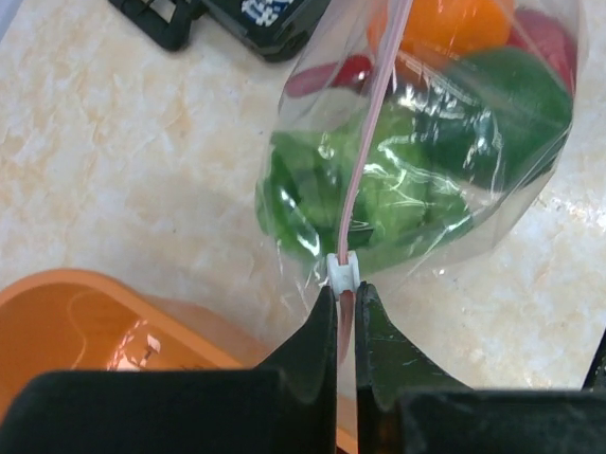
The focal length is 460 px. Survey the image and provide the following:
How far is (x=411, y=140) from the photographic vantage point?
0.158 m

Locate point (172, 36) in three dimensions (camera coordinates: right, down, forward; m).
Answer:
(-0.132, -0.194, 0.484)

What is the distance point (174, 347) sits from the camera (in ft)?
1.405

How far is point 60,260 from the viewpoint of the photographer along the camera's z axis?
0.496 metres

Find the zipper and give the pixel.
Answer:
(373, 109)

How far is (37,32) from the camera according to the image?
556mm

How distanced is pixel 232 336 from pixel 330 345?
30.6 cm

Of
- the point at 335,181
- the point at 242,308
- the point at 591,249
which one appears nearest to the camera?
the point at 335,181

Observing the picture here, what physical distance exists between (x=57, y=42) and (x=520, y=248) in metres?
0.543

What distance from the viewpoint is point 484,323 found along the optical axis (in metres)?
0.383

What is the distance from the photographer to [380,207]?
0.511ft

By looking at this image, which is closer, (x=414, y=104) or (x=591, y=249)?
(x=414, y=104)

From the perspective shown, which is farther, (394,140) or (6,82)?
(6,82)

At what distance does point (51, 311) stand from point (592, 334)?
421mm

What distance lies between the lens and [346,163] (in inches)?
5.83

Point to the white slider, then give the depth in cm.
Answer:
[343, 270], 14.1 cm

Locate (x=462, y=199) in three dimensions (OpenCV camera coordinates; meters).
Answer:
(0.058, -0.010, 0.162)

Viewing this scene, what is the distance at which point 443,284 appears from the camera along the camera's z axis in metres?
0.397

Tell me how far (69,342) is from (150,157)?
0.660 feet
